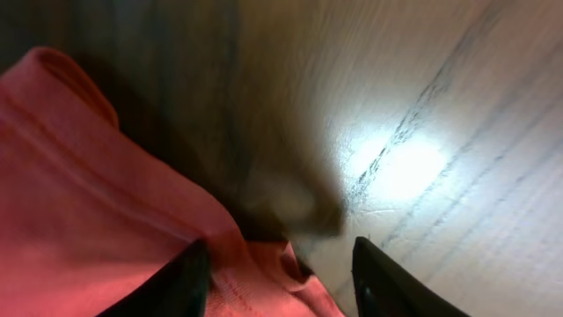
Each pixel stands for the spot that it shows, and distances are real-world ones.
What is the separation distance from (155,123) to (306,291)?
0.080 metres

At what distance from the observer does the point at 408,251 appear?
0.355 feet

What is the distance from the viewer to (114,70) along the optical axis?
0.076m

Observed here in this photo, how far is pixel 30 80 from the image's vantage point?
0.225ft

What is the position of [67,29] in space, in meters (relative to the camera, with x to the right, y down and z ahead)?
(-0.053, -0.032, 0.071)

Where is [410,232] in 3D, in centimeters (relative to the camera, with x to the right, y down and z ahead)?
(4.8, 2.7, 10.4)

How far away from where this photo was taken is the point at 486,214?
0.103 meters

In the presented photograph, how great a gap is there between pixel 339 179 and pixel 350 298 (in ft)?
0.188

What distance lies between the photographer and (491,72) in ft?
0.269

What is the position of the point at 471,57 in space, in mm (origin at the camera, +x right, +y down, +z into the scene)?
(54, -28, 80)

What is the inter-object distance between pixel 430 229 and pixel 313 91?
0.069 meters

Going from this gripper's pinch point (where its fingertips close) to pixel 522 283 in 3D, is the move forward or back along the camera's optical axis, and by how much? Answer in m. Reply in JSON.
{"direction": "forward", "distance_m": 0.024}

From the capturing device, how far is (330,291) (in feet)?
0.376

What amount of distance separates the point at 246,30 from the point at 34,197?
0.074 meters

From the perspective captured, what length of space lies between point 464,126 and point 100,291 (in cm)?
13.0

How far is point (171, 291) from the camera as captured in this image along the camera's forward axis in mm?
66

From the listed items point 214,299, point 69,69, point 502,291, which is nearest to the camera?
point 69,69

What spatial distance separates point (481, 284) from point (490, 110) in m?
0.077

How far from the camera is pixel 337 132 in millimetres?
87

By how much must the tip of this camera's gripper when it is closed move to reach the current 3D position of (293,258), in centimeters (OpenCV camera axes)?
(0.6, 0.2, 1.0)

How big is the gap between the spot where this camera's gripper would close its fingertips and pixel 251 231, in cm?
1.4

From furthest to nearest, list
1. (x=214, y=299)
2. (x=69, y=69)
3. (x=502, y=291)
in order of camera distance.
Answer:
(x=502, y=291)
(x=214, y=299)
(x=69, y=69)

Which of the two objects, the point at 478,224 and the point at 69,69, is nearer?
the point at 69,69

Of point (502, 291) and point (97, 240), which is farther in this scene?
point (502, 291)

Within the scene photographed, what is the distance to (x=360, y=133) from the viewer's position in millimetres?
87

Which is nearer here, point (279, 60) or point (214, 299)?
point (279, 60)

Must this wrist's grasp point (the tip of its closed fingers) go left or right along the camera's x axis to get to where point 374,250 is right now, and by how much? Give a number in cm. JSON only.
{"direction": "right", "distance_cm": 2.7}
